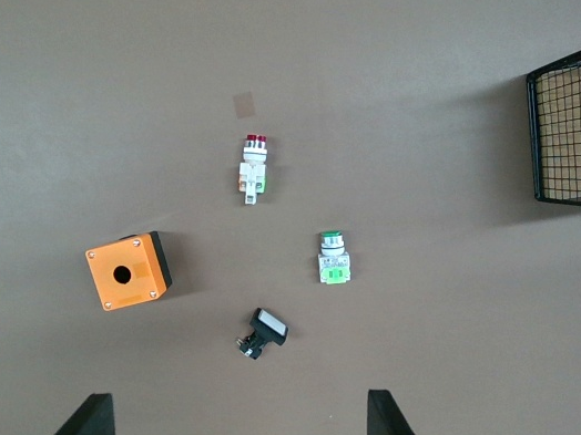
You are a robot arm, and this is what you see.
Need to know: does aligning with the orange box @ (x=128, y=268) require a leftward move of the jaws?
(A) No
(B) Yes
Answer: B
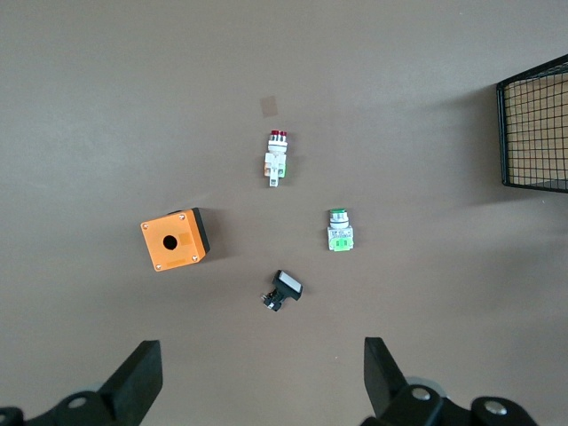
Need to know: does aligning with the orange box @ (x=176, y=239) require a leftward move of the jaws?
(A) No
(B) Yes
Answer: B
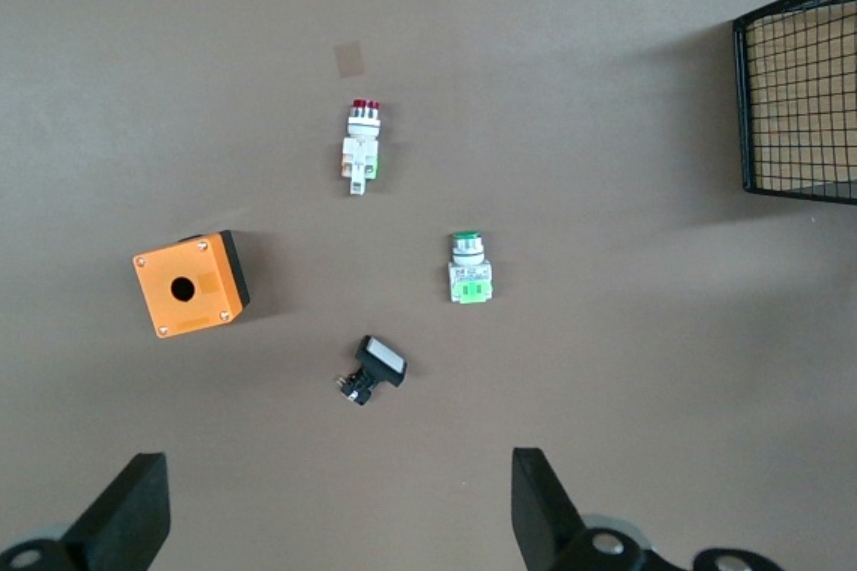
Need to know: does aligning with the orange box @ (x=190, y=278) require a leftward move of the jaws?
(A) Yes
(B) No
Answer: A
